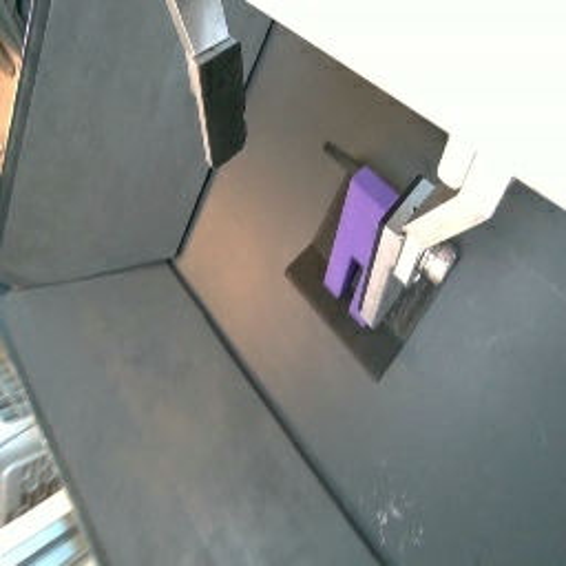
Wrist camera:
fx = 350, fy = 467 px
1. Looking at this photo, what's the depth of the spot at pixel (38, 135) in centimeters? Number only.
39.9
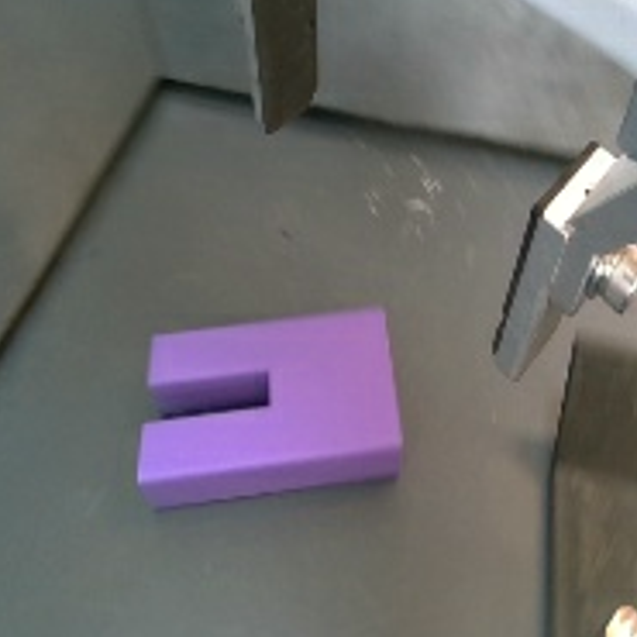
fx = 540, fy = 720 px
2. Looking at this photo, what's the depth of the spot at pixel (621, 266) in centimeters? Number only.
11.3
